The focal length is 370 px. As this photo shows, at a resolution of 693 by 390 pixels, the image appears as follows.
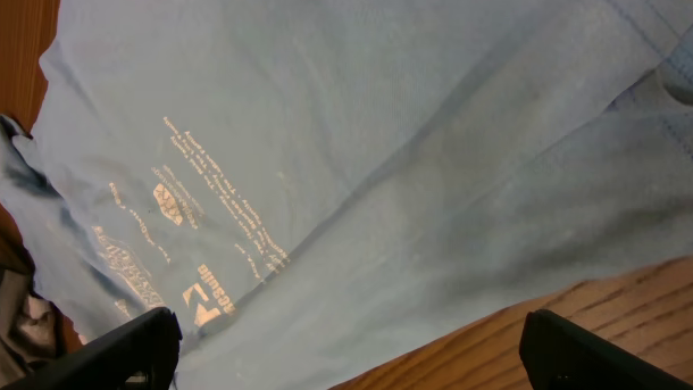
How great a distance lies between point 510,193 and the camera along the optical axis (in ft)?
0.580

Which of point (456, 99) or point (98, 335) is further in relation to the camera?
point (98, 335)

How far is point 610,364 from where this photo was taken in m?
0.064

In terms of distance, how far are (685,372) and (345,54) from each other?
221 mm

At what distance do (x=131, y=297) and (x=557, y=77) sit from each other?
17.55 inches

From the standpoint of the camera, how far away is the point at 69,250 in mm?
435

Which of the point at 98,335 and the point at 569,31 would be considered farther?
the point at 98,335

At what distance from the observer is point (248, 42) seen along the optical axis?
22.4cm

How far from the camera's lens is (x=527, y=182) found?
17.1cm

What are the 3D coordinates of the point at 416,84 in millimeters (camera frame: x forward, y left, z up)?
(183, -35, 55)

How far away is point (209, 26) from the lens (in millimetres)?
235

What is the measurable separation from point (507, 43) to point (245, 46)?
150 millimetres

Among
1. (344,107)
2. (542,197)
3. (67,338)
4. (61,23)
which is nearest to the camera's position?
(542,197)

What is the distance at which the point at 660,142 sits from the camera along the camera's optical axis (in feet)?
0.470

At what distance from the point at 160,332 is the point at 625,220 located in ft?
0.593

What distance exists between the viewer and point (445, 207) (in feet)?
0.641

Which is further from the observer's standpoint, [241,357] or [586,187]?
[241,357]

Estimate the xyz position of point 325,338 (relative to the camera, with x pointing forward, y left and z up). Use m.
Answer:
(0.274, 0.015, -0.106)

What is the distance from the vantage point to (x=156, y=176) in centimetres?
31.3

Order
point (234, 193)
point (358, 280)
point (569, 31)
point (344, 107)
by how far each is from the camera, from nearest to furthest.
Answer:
point (569, 31), point (344, 107), point (358, 280), point (234, 193)

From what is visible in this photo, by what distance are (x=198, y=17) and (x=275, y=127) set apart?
0.088 metres

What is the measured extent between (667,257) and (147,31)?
33.4cm

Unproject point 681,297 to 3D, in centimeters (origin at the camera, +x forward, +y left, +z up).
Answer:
(15.7, -14.5, -4.4)
